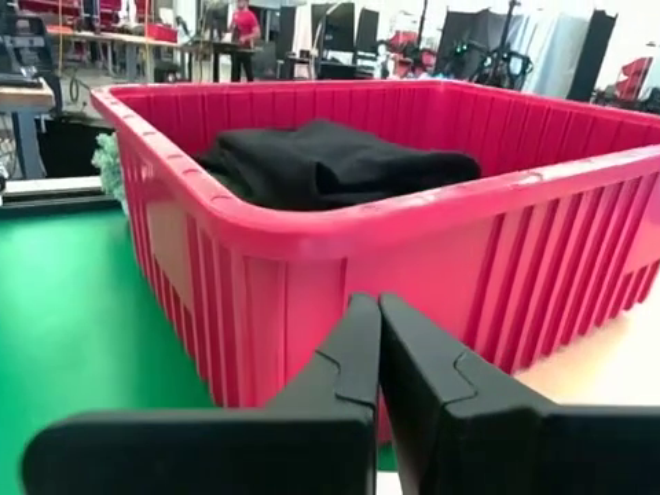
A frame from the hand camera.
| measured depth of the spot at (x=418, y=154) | 346 millimetres |
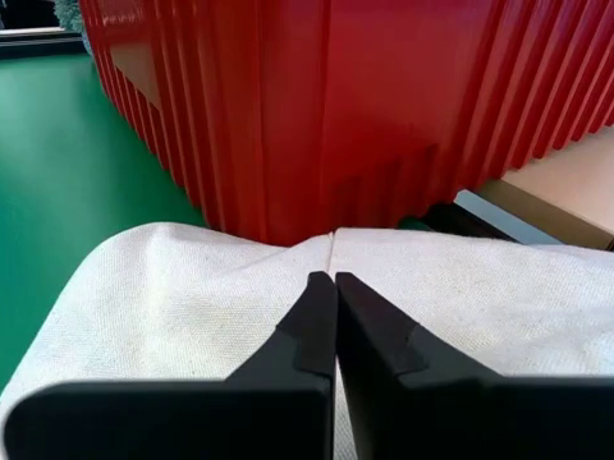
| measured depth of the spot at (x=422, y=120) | 258 millimetres |
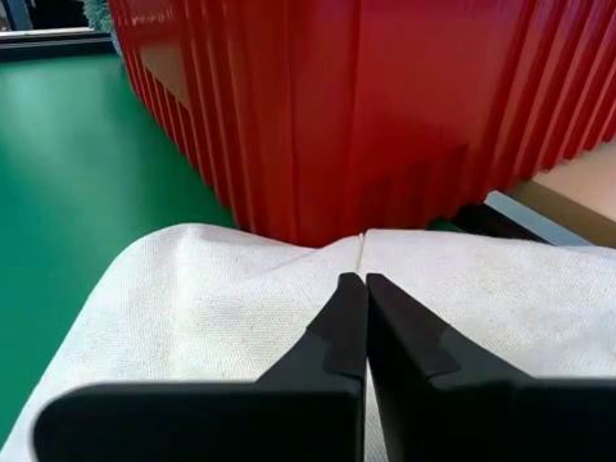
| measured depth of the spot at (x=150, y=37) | 327 millimetres |
